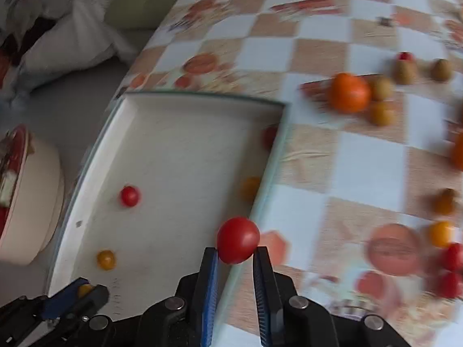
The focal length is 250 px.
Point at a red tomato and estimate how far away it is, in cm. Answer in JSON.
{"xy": [238, 239], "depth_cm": 11.5}
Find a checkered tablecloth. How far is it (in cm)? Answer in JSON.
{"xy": [354, 175], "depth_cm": 19.2}
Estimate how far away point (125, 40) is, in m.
0.91
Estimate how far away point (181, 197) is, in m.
0.23
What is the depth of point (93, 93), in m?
1.36
